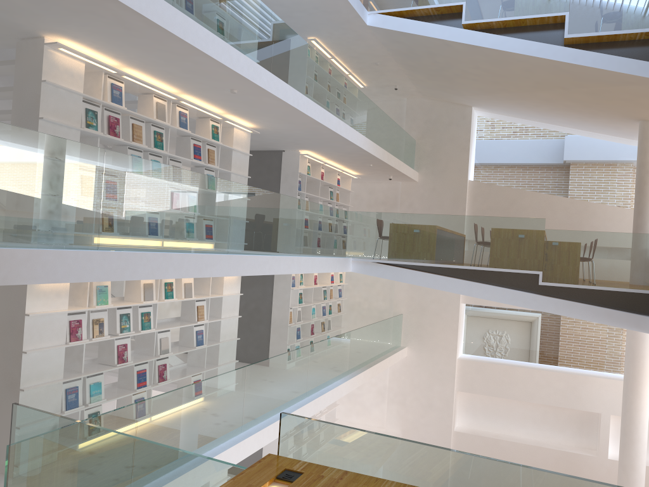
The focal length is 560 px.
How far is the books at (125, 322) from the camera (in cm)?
610.1
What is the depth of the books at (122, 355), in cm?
608.8
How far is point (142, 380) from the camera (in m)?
6.383
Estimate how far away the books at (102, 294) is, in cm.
576.2
